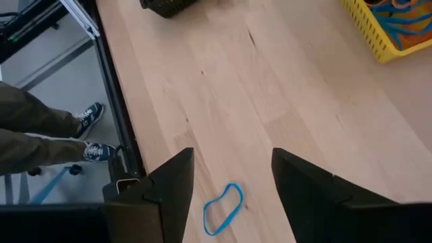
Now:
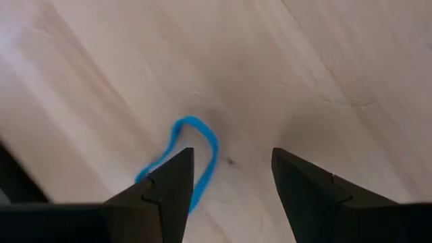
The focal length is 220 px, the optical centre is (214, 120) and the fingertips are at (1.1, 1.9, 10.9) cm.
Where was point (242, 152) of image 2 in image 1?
[252, 203]
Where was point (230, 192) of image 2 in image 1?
[243, 223]
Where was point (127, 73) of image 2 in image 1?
[213, 160]
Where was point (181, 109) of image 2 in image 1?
[230, 179]
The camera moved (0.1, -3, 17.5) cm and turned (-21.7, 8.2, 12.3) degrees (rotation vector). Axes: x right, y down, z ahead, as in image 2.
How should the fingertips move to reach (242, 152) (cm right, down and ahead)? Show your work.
Same point in image 1: (252, 203)
Lens distortion: small
Without the rotation = (252, 203) rotated by (21.7, -8.2, -12.3) degrees = (226, 110)
Shift in y = 110 - 152 = -42 px
Pixels from centre = 110 - 120 = -10 px
Depth = (focal length * move down - pixels from centre * move ahead) / shift = (220 * (-3) - (-10) * 17.5) / (-42) = (-660 - (-175)) / (-42) = -485 / (-42) = 11.5 cm
Right of the camera = (x - centre x) * depth / focal length = (242 - 214) * 11.5 / 220 = 1.5 cm
Down from the camera = (y - centre y) * depth / focal length = (152 - 120) * 11.5 / 220 = 1.7 cm
From the fingertips = (right, down, depth) - fingertips = (1.5, 1.7, 11.5) - (1.1, 1.9, 10.9) = (0.4, -0.2, 0.6) cm
Would closing now pinch that exact spot? maybe
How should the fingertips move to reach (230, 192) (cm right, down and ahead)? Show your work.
Same point in image 1: (243, 223)
Lens distortion: small
Without the rotation = (243, 223) rotated by (21.7, -8.2, -12.3) degrees = (221, 129)
Shift in y = 129 - 192 = -63 px
Pixels from centre = 129 - 120 = 9 px
Depth = (focal length * move down - pixels from centre * move ahead) / shift = (220 * (-3) - 9 * 17.5) / (-63) = (-660 - 157.5) / (-63) = -817.5 / (-63) = 13.0 cm
Right of the camera = (x - centre x) * depth / focal length = (230 - 214) * 13.0 / 220 = 0.9 cm
Down from the camera = (y - centre y) * depth / focal length = (192 - 120) * 13.0 / 220 = 4.3 cm
From the fingertips = (right, down, depth) - fingertips = (0.9, 4.3, 13.0) - (1.1, 1.9, 10.9) = (-0.2, 2.4, 2.1) cm
Would closing now pinch that exact spot? no
